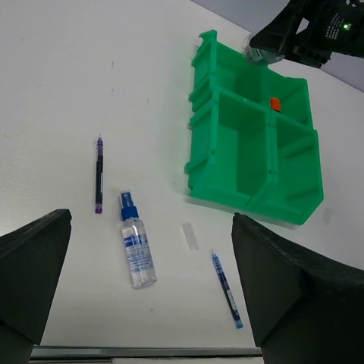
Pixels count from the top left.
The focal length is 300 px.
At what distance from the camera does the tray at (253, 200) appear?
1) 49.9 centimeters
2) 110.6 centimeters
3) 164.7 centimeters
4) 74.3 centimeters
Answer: 1
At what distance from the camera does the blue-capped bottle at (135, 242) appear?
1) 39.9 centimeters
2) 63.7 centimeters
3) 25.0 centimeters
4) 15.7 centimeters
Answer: 1
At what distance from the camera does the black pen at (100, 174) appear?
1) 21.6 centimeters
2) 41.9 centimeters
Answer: 2
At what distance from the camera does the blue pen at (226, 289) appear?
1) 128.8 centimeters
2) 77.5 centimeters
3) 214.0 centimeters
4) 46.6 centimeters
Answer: 4
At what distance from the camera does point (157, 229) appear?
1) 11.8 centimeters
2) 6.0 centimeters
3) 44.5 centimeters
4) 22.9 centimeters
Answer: 3
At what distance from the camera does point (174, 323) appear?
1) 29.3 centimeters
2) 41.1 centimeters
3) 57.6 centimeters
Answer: 2
